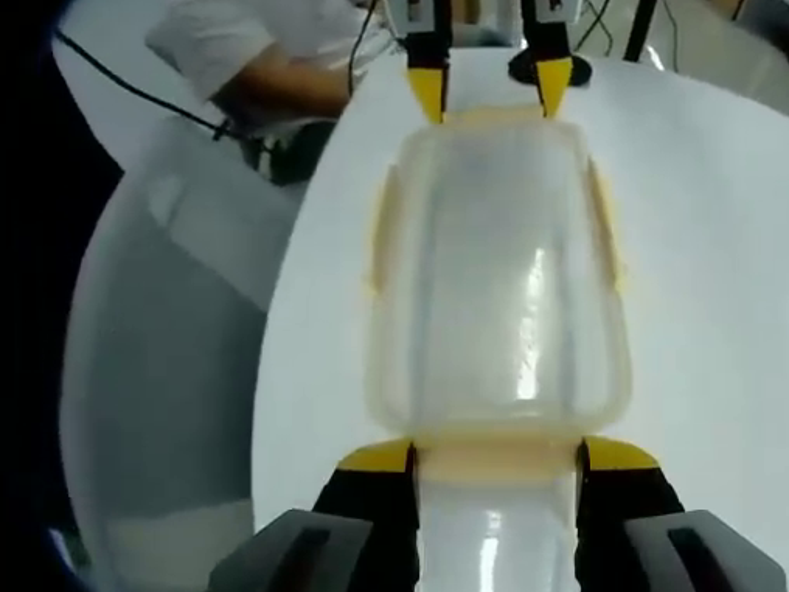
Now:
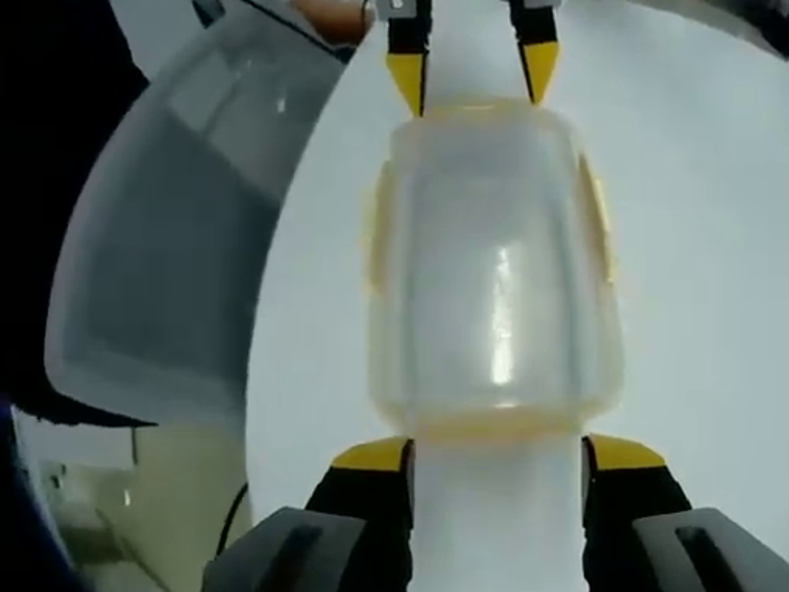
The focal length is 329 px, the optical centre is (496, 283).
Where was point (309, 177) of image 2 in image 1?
[271, 428]
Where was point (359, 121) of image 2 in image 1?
[313, 353]
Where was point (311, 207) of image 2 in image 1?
[282, 471]
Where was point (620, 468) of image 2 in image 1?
on the gripper
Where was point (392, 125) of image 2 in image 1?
[353, 375]
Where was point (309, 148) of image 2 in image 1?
[263, 378]
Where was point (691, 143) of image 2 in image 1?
[734, 391]
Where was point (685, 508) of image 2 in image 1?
on the gripper
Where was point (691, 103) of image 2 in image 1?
[751, 302]
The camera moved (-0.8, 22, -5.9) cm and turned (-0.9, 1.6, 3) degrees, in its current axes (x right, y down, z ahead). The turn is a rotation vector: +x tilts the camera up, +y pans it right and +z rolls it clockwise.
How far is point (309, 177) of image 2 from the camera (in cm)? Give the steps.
In image 1: (271, 428)
Lens distortion: too large to triangulate
Estimated depth: about 25.5 cm
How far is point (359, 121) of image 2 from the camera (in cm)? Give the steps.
In image 1: (313, 353)
Lens distortion: too large to triangulate
Estimated depth: about 27.9 cm
